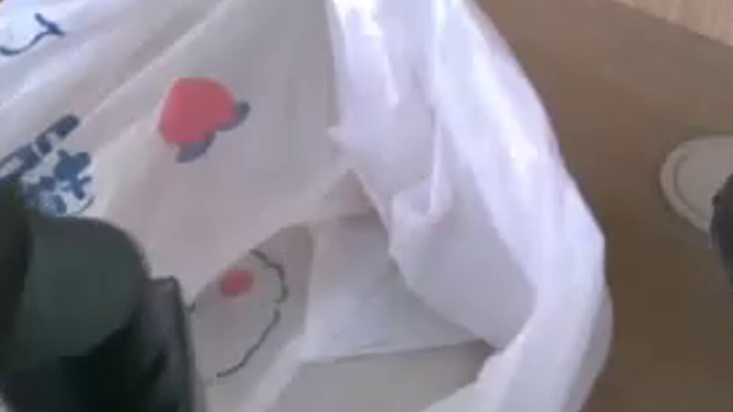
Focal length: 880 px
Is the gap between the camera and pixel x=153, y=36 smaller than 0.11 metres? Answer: No
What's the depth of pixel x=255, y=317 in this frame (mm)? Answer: 298 millimetres
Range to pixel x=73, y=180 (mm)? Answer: 264 millimetres
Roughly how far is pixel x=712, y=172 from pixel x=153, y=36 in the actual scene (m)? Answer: 0.236 metres
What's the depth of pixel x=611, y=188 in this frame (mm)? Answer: 367 millimetres
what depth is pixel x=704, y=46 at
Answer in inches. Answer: 15.0 inches
